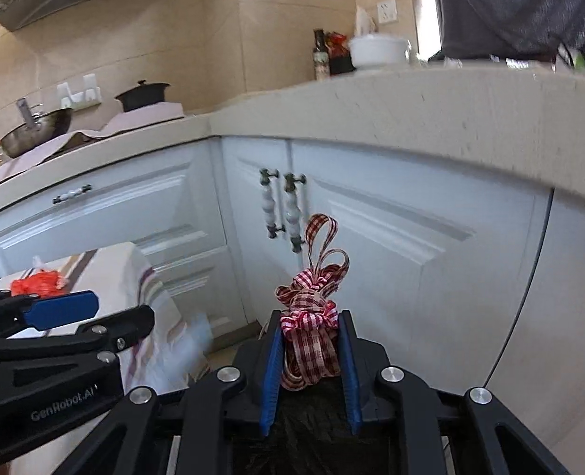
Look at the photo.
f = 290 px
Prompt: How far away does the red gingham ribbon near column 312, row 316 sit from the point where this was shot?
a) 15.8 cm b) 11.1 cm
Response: b

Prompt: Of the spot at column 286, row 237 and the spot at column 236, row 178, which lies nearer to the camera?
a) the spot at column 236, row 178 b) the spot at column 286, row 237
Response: b

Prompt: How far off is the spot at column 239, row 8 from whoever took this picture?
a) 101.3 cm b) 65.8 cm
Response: b

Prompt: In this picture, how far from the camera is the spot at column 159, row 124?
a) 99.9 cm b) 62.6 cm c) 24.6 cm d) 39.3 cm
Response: b

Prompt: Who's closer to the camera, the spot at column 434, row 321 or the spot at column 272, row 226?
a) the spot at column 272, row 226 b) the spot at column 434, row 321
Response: b

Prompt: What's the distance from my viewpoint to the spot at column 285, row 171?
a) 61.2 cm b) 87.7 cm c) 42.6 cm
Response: c

